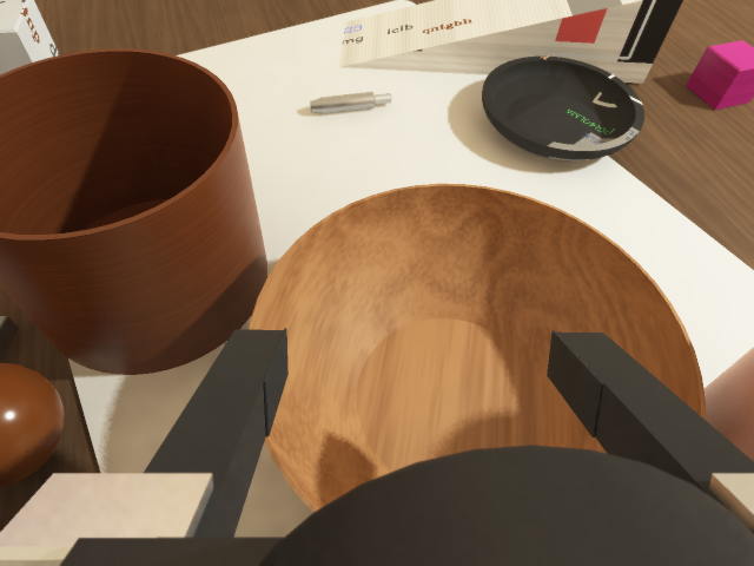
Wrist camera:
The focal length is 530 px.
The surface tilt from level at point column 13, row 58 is 90 deg.
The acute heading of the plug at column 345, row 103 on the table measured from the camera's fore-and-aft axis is 74 deg.
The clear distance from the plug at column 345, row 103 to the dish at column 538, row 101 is 5 cm.
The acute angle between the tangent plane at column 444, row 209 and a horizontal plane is 68 deg.
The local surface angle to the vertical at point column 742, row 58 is 90 deg.
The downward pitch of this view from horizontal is 53 deg.
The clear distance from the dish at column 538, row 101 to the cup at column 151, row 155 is 14 cm.
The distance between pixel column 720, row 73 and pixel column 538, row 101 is 11 cm.
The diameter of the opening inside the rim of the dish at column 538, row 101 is 8 cm.
